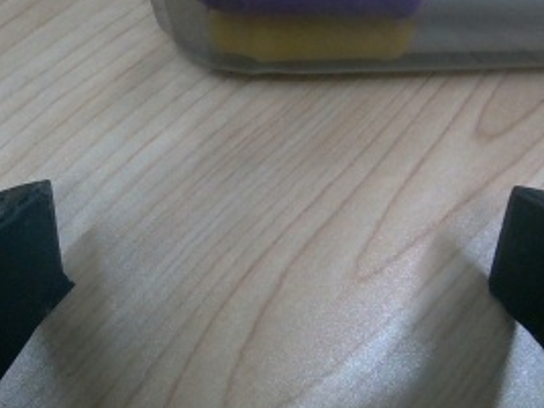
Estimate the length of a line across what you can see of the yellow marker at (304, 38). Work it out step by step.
Actual span ≈ 4.9 cm
Endpoints: (209, 35), (409, 43)
Apparent span = √((409 - 209)² + (43 - 35)²) = 200 px
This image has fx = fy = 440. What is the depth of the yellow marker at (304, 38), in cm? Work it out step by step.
Depth = focal length × actual span / apparent span = 440 × 4.9 / 200 = 10.8 cm
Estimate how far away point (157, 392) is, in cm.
8.8
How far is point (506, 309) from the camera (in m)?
0.091
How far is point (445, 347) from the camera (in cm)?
9.2
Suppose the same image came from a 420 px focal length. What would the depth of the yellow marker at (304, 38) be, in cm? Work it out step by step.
Depth = focal length × actual span / apparent span = 420 × 4.9 / 200 = 10.3 cm
